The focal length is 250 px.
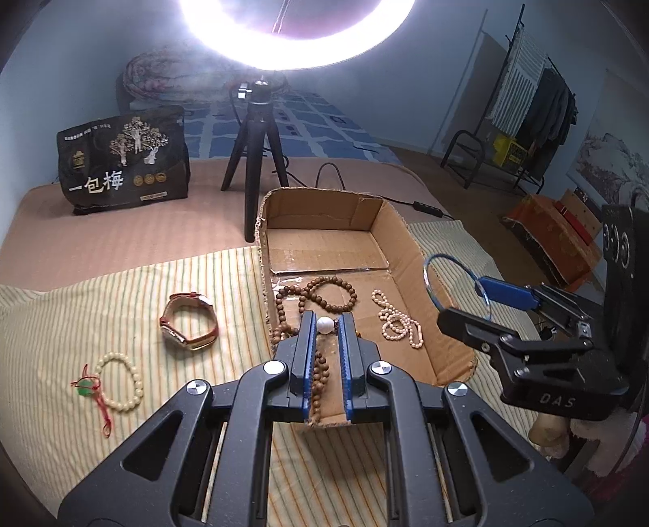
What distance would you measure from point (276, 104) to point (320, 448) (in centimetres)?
107.8

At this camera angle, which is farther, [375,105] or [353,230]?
[375,105]

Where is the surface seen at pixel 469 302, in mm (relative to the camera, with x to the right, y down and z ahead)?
(212, 69, 319)

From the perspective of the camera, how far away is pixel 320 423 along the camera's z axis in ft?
0.416

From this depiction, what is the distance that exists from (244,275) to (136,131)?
0.256 metres

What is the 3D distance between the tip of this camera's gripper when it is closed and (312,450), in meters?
0.129

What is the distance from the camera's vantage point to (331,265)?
0.299 meters

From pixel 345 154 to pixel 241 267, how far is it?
17.83 inches

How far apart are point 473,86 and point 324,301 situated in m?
2.250

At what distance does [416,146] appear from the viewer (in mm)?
1828

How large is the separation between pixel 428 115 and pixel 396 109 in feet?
1.021

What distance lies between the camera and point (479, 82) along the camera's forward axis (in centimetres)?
141.7

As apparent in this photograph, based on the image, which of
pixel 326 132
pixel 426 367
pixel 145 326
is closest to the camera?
pixel 145 326

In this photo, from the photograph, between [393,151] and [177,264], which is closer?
[177,264]

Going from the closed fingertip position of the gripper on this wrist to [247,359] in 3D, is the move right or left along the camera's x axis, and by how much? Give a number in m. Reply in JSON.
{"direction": "left", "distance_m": 0.070}

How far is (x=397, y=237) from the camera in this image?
1.012 ft

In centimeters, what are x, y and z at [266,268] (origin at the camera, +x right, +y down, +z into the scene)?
(-5.5, 1.2, 22.9)

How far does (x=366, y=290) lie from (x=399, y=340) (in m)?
0.071

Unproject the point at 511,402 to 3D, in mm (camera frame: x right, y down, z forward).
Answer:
(83, 65, 73)

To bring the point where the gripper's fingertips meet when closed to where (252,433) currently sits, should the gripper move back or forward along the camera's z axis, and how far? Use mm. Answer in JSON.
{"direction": "back", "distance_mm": 78}

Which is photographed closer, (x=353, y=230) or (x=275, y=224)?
(x=275, y=224)

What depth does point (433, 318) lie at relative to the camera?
242mm

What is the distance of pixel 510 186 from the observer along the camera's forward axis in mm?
2142

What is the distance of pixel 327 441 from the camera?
168 millimetres

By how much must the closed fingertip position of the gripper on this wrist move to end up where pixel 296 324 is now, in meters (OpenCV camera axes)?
(-0.028, 0.032, 0.105)

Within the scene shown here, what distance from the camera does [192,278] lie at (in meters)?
0.246

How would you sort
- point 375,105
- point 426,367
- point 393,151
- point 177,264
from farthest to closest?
point 393,151
point 375,105
point 177,264
point 426,367
